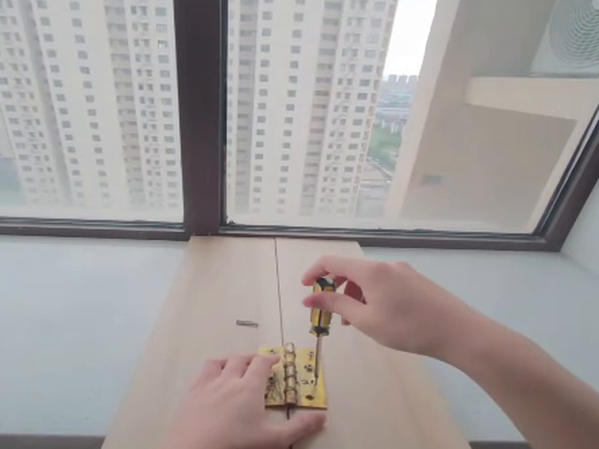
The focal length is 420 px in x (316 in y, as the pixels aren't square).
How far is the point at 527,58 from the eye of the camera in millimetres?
1489

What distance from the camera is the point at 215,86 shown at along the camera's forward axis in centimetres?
69.2

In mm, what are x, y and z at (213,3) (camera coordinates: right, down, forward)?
(-128, -429, 621)

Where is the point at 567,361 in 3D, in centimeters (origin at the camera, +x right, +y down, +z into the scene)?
(54.3, 37.2, 89.2)

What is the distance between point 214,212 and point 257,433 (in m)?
0.551

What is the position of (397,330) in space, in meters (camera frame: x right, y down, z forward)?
(0.066, 0.097, 0.292)

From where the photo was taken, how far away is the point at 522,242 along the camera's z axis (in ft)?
3.192

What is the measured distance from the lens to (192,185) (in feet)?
2.550

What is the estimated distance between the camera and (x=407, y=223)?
6.431ft

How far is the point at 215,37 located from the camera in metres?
0.648

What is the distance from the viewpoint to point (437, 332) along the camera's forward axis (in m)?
0.277

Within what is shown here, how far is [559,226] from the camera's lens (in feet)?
3.003

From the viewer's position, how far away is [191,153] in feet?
2.439
